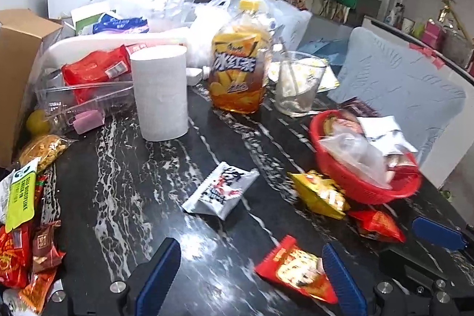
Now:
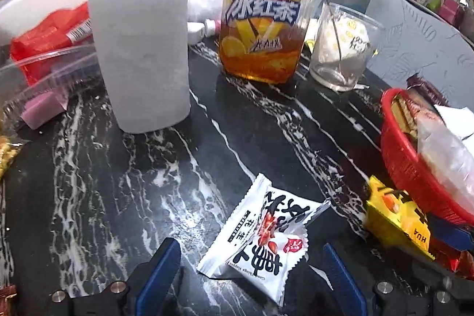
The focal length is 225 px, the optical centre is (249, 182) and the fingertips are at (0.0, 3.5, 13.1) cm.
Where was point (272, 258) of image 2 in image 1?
[220, 195]
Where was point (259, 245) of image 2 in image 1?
[214, 188]
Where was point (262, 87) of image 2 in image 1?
[237, 115]
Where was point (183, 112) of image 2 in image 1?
[183, 130]
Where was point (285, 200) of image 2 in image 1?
[231, 170]
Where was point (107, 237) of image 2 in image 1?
[133, 193]
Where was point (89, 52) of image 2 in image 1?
[122, 87]
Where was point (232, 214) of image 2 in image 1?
[205, 180]
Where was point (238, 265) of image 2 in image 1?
[202, 198]
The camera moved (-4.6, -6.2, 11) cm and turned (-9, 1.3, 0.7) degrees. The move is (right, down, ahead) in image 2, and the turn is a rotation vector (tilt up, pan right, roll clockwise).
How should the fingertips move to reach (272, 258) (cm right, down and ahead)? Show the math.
Match in image 1: (220, 195)
Lens distortion: small
Corrected for the turn = (220, 195) rotated by (9, -1.3, -0.7) degrees = (215, 160)
Shift in y = 160 - 258 = -98 px
Pixels from centre = 160 - 182 = -22 px
Depth = (focal length * move down - pixels from centre * move ahead) / shift = (225 * (-6.2) - (-22) * 11) / (-98) = (-1395 - (-242)) / (-98) = -1153 / (-98) = 11.8 cm
Right of the camera: about 1.2 cm
Down from the camera: about 4.2 cm
From the fingertips = (right, down, depth) - fingertips = (1.2, 4.2, 11.8) - (0.0, 3.5, 13.1) = (1.2, 0.7, -1.3) cm
Would closing now pinch that exact spot? yes
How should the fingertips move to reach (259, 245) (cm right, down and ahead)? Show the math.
Match in image 1: (214, 188)
Lens distortion: small
Corrected for the turn = (214, 188) rotated by (9, -1.3, -0.7) degrees = (208, 153)
Shift in y = 153 - 245 = -92 px
Pixels from centre = 153 - 182 = -29 px
Depth = (focal length * move down - pixels from centre * move ahead) / shift = (225 * (-6.2) - (-29) * 11) / (-92) = (-1395 - (-319)) / (-92) = -1076 / (-92) = 11.7 cm
Right of the camera = (x - centre x) * depth / focal length = (259 - 249) * 11.7 / 225 = 0.5 cm
Down from the camera = (y - centre y) * depth / focal length = (245 - 182) * 11.7 / 225 = 3.3 cm
From the fingertips = (right, down, depth) - fingertips = (0.5, 3.3, 11.7) - (0.0, 3.5, 13.1) = (0.5, -0.2, -1.4) cm
Would closing now pinch that exact spot? yes
